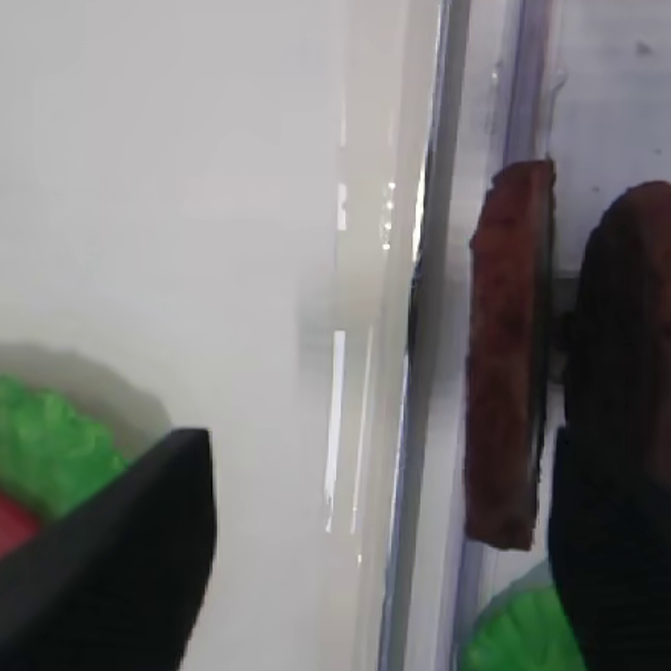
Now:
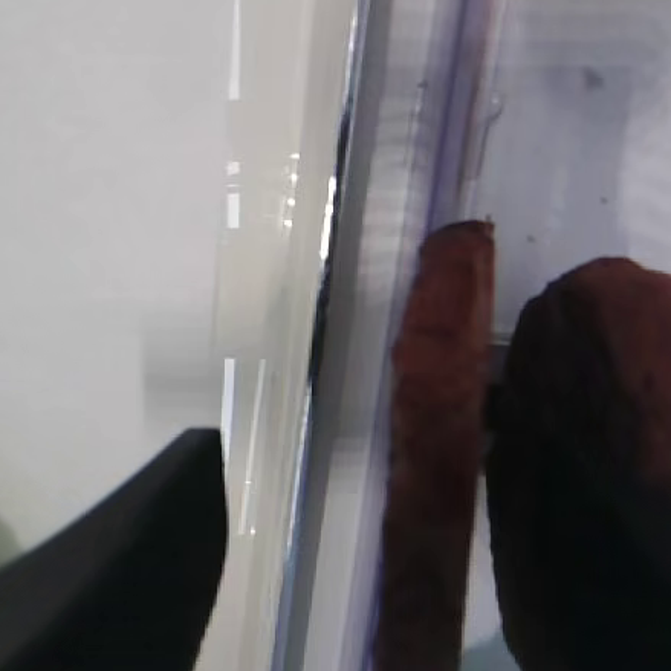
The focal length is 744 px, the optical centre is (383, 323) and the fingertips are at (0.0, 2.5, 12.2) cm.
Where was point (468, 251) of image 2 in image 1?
[527, 170]
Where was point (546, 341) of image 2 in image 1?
[602, 258]
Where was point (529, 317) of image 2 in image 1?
[591, 246]
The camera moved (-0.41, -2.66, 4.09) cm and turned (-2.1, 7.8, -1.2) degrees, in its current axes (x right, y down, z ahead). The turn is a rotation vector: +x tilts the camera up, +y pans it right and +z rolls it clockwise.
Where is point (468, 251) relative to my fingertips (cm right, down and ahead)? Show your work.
Same point in image 1: (527, 170)
Lens distortion: small
Corrected for the turn = (527, 170) rotated by (2.1, -7.8, 1.2) degrees = (428, 146)
Disparity in y = 146 - 251 = -105 px
Pixels from centre = 146 - 323 = -177 px
Depth = (focal length · move down - pixels from centre · move ahead) / disparity = (744 · (-2.66) - (-177) · 4.09) / (-105) = (-1979.04 - (-723.93)) / (-105) = -1255.11 / (-105) = 12.0 cm
Right of the camera = (x - centre x) · depth / focal length = (468 - 383) · 12.0 / 744 = 1.4 cm
Down from the camera = (y - centre y) · depth / focal length = (251 - 323) · 12.0 / 744 = -1.2 cm
From the fingertips = (right, down, depth) - fingertips = (1.4, -1.2, 12.0) - (0.0, 2.5, 12.2) = (1.4, -3.7, -0.2) cm
If I closed now, would that point be between the fingertips? no
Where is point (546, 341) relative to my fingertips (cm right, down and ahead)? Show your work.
Same point in image 1: (602, 258)
Lens distortion: small
Corrected for the turn = (602, 258) rotated by (2.1, -7.8, 1.2) degrees = (498, 236)
Disparity in y = 236 - 341 = -105 px
Pixels from centre = 236 - 323 = -87 px
Depth = (focal length · move down - pixels from centre · move ahead) / disparity = (744 · (-2.66) - (-87) · 4.09) / (-105) = (-1979.04 - (-355.83)) / (-105) = -1623.21 / (-105) = 15.5 cm
Right of the camera = (x - centre x) · depth / focal length = (546 - 383) · 15.5 / 744 = 3.4 cm
Down from the camera = (y - centre y) · depth / focal length = (341 - 323) · 15.5 / 744 = 0.4 cm
From the fingertips = (right, down, depth) - fingertips = (3.4, 0.4, 15.5) - (0.0, 2.5, 12.2) = (3.4, -2.1, 3.3) cm
If I closed now, would that point be between the fingertips? no
